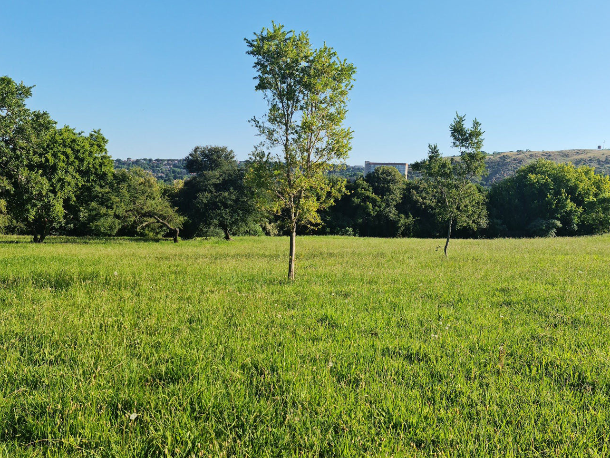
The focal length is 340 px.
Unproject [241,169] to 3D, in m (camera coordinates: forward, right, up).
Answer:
(38.58, -7.22, 6.74)

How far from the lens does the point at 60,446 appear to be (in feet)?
10.0

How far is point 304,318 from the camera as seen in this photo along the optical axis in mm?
6772

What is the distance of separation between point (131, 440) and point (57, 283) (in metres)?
8.75

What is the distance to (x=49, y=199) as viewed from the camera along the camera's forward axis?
1081 inches

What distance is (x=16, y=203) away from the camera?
27.4m

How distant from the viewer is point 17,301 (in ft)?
24.1

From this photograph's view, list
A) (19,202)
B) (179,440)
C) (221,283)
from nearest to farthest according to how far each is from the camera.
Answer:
1. (179,440)
2. (221,283)
3. (19,202)

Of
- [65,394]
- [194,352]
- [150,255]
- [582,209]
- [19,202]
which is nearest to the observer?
[65,394]

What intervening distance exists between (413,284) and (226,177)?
97.6ft

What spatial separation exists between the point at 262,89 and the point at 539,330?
1032 cm

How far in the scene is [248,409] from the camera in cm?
360

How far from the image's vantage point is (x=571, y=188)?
51425 millimetres

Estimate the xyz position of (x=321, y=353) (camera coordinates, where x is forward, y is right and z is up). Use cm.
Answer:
(494, 24, -179)

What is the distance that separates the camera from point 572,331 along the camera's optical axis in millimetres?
6195

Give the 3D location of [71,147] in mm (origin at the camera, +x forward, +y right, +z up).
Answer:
(31240, -21577, 7519)

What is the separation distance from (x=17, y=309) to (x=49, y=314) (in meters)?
0.91

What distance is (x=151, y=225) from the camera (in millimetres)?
43138

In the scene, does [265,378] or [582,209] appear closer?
[265,378]

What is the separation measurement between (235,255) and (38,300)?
1559 cm

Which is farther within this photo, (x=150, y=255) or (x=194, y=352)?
(x=150, y=255)

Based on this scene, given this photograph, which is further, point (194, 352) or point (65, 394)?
point (194, 352)

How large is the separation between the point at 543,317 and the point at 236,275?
8.81m
